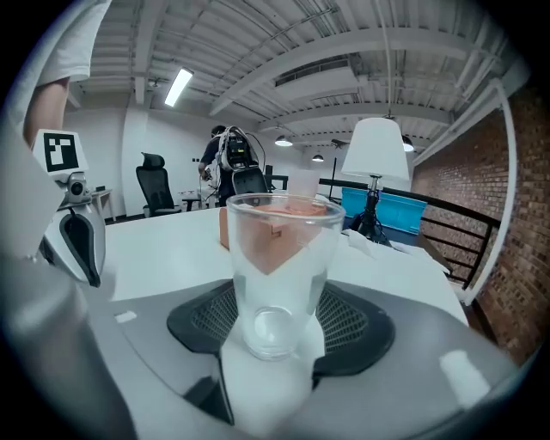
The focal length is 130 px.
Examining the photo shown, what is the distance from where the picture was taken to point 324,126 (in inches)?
152.39

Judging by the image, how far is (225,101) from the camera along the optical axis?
228.6 cm

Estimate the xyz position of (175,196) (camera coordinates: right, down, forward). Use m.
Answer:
(-2.663, -0.552, 2.918)

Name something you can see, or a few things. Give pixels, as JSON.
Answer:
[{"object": "clear glass", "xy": [276, 257]}]

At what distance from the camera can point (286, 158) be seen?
209.80 inches

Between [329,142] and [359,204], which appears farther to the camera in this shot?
[329,142]

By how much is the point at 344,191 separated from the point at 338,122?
4369 millimetres

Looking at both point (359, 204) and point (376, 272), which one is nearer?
point (376, 272)

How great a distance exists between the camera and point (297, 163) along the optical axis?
5504 mm

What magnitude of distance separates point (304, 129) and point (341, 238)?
203.45 inches

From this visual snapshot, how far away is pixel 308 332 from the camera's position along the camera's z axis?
0.106m

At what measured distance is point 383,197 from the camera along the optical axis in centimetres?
49.8

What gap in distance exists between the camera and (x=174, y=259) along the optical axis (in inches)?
7.63

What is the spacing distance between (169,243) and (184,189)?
3.698 m

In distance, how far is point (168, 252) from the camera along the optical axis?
0.211m

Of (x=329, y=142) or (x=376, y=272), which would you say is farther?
(x=329, y=142)

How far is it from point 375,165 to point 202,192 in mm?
1589

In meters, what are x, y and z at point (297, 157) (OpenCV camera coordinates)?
(0.956, -2.660, 5.461)
